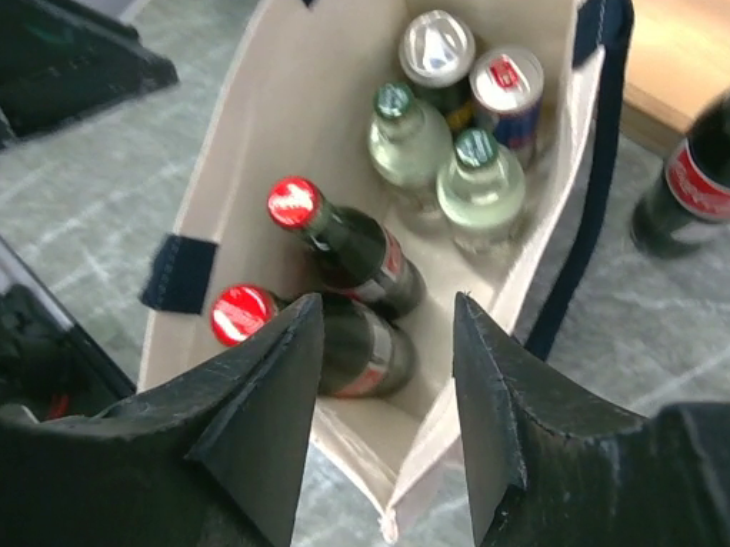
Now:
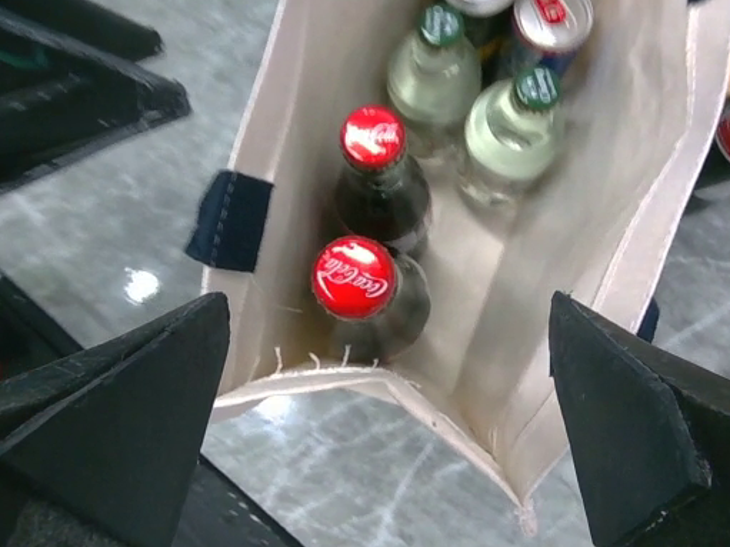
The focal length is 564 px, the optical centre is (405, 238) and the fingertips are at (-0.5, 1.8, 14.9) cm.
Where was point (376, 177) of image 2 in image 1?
[309, 235]
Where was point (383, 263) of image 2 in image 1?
[261, 303]
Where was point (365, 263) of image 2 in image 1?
[244, 303]
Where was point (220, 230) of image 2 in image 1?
[166, 282]
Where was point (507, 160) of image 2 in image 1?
[471, 213]
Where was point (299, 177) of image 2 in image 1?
[258, 237]
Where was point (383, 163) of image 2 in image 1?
[305, 223]
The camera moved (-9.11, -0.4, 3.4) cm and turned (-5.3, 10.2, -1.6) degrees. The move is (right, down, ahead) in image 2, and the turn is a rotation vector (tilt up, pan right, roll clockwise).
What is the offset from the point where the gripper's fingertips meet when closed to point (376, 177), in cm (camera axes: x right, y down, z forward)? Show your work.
Same point in image 1: (309, 235)
Lens distortion: small
With the camera's turn undone = (309, 235) rotated by (5.3, -10.2, 1.6) degrees = (201, 177)
Disparity in x = 201 - 376 = -175 px
Pixels from centre = 201 - 405 = -204 px
Depth = (focal length * move right - pixels from centre * move ahead) / disparity = (564 * (-9.11) - (-204) * 3.4) / (-175) = (-5138.04 - (-693.6)) / (-175) = -4444.44 / (-175) = 25.4 cm
Right of the camera = (x - centre x) * depth / focal length = (376 - 405) * 25.4 / 564 = -1.3 cm
Down from the camera = (y - centre y) * depth / focal length = (177 - 238) * 25.4 / 564 = -2.7 cm
From the fingertips = (right, down, depth) - fingertips = (-1.3, -2.7, 25.4) - (-0.5, 1.8, 14.9) = (-0.8, -4.5, 10.5) cm
Between the fingers? no
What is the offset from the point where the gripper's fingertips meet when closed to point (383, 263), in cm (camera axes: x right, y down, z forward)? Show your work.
Same point in image 1: (261, 303)
Lens distortion: small
With the camera's turn undone = (261, 303) rotated by (5.3, -10.2, 1.6) degrees = (148, 247)
Disparity in x = 148 - 383 = -235 px
Pixels from centre = 148 - 405 = -257 px
Depth = (focal length * move right - pixels from centre * move ahead) / disparity = (564 * (-9.11) - (-257) * 3.4) / (-235) = (-5138.04 - (-873.8)) / (-235) = -4264.24 / (-235) = 18.1 cm
Right of the camera = (x - centre x) * depth / focal length = (383 - 405) * 18.1 / 564 = -0.7 cm
Down from the camera = (y - centre y) * depth / focal length = (263 - 238) * 18.1 / 564 = 0.8 cm
From the fingertips = (right, down, depth) - fingertips = (-0.7, 0.8, 18.1) - (-0.5, 1.8, 14.9) = (-0.2, -1.0, 3.2) cm
Between the fingers? no
